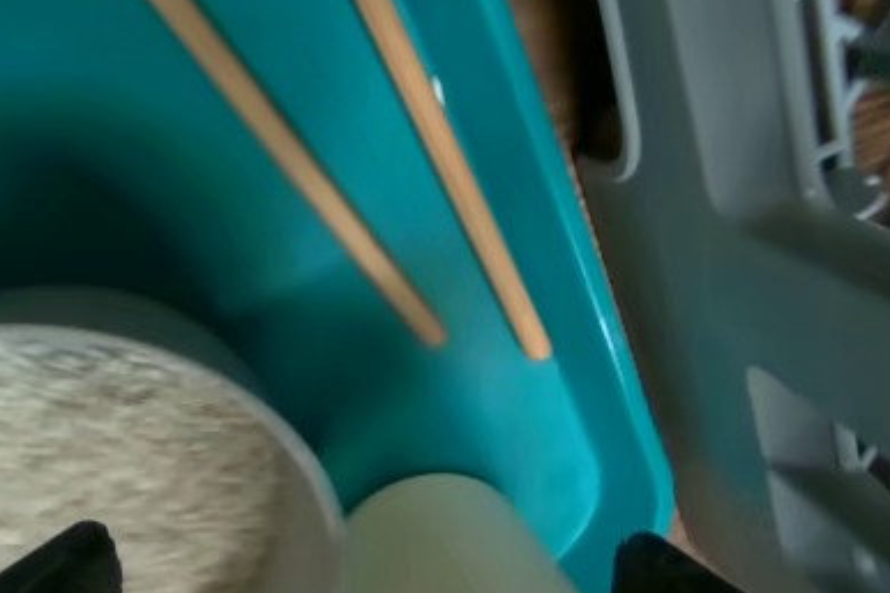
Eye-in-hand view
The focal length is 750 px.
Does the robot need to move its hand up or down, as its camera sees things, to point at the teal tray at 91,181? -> up
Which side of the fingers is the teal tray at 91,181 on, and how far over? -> 6.0 centimeters left
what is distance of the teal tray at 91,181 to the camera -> 16.4 centimeters
